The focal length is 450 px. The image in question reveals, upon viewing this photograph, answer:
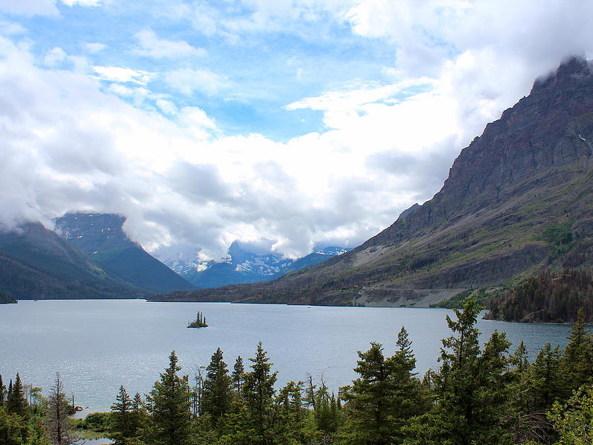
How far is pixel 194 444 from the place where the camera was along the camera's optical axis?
38784mm

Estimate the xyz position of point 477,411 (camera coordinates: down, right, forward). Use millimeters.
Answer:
(10488, 9998, 24695)

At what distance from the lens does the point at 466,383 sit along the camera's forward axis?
962 inches

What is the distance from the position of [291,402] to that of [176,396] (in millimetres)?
34823

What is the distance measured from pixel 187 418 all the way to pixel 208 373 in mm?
32266

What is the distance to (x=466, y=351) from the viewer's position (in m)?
25.7

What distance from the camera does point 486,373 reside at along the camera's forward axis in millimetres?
25544

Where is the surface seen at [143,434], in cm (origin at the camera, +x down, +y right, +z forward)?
(1906, -1370, 4098)

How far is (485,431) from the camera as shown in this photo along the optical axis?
80.1ft

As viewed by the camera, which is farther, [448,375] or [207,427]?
[207,427]

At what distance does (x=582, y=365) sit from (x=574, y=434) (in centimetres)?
2798

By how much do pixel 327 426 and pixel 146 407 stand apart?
32.8m

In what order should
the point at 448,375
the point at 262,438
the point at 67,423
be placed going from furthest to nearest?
the point at 67,423
the point at 262,438
the point at 448,375

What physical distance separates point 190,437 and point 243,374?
8.45 metres

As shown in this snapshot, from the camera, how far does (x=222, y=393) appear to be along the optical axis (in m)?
67.4

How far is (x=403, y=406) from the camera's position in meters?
34.3

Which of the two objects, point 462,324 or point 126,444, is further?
point 126,444

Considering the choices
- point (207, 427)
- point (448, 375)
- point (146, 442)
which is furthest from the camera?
point (207, 427)

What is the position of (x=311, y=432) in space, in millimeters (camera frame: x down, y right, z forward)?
(19746, 1413, 42396)

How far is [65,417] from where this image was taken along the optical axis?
77843 millimetres

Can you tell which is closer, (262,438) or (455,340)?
(455,340)

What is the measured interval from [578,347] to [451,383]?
1305 inches

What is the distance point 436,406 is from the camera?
99.1ft
